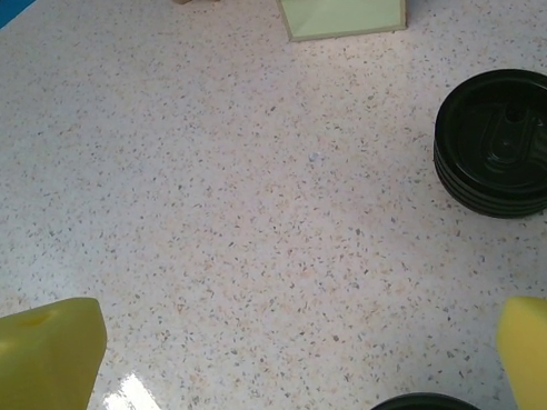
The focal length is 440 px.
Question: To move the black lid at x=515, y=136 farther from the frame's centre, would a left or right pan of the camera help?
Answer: left

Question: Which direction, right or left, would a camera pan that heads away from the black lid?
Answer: left

